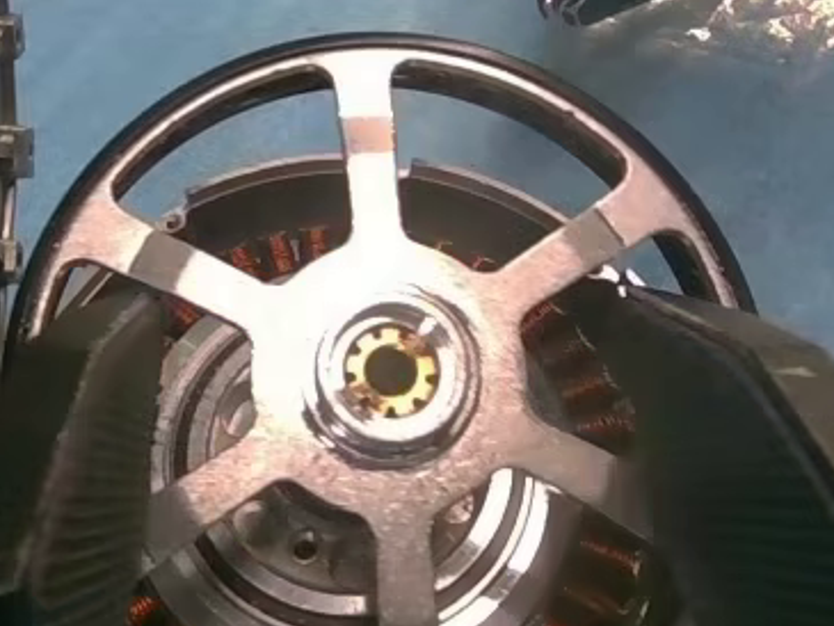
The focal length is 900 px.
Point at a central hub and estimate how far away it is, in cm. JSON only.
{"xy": [391, 368], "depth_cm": 9.6}
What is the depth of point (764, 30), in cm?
19.1
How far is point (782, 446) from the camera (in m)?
0.067
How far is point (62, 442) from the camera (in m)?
0.071
